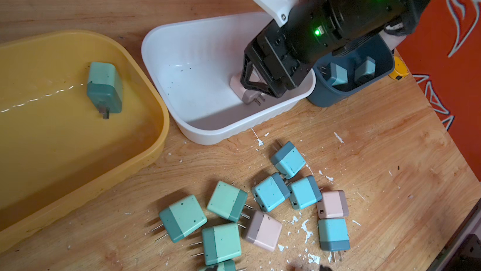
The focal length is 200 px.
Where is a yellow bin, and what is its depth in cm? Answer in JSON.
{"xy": [72, 164], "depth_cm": 24.0}
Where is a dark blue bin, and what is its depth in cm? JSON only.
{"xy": [331, 97], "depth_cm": 36.5}
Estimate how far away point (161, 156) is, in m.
0.281
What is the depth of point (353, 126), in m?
0.433
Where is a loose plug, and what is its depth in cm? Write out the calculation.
Location: (270, 192)
Edges: (257, 202), (284, 183)
Span in pixels = √((284 - 257)² + (202 - 183)²) = 33 px
Actual span ≈ 5.0 cm
Depth = focal length · actual span / span in pixels = 200 · 5.0 / 33 = 30.3 cm
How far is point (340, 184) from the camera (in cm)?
37.4
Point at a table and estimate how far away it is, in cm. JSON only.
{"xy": [377, 176], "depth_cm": 41.4}
